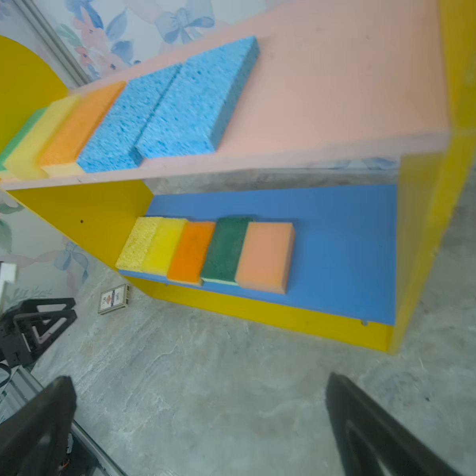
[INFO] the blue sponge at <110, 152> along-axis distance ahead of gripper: 17.8 cm
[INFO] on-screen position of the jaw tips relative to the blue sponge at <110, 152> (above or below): Below
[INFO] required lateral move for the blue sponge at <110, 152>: Left
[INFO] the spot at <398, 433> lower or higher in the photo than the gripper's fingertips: Lower
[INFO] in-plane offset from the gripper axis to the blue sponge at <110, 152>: Left: 7.5 cm / up: 4.5 cm
